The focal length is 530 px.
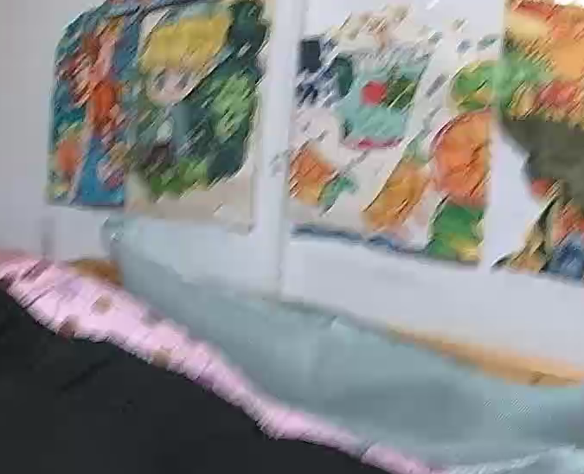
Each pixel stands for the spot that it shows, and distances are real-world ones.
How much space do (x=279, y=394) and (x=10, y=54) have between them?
0.992 meters

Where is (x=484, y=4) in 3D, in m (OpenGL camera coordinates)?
(0.221, 0.301, -0.597)

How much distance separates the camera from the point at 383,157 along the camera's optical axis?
0.673 m

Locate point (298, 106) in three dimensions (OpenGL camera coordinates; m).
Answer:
(0.005, 0.179, -0.722)

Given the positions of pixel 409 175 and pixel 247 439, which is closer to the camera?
pixel 247 439

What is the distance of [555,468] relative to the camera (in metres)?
0.364

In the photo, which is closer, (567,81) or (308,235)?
(567,81)

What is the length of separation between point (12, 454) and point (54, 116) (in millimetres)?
933

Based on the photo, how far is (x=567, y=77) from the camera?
55.8 cm

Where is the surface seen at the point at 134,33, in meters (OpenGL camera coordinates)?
(-0.270, 0.361, -0.857)

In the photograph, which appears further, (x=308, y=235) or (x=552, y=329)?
(x=308, y=235)

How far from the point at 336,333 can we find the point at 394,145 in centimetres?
24.8

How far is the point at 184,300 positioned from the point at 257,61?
350 millimetres

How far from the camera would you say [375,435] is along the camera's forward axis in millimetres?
480

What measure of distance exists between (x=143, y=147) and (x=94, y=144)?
0.411 ft

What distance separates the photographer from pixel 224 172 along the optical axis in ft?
2.573

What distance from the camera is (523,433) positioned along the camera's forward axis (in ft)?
1.554

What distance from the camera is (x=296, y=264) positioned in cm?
74.1

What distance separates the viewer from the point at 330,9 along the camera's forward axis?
0.690 metres

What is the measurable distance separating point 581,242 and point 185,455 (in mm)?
539

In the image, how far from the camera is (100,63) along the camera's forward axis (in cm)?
90.0

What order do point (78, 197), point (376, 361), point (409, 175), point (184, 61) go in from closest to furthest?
point (376, 361) → point (409, 175) → point (184, 61) → point (78, 197)

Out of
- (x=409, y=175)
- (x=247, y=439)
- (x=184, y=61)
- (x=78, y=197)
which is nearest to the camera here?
(x=247, y=439)
